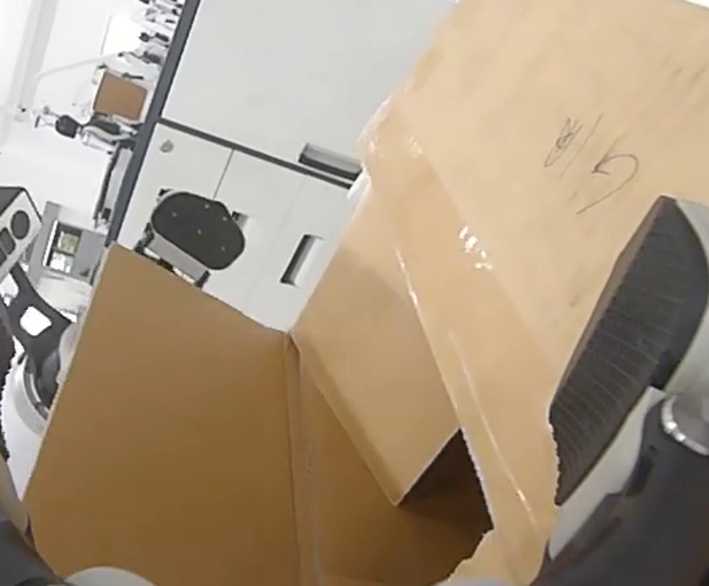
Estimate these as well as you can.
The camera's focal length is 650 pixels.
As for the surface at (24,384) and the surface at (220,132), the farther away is the surface at (220,132).
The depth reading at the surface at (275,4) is 88.5 centimeters.
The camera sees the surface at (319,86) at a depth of 97.6 centimeters.
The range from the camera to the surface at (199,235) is 39.1 centimeters.
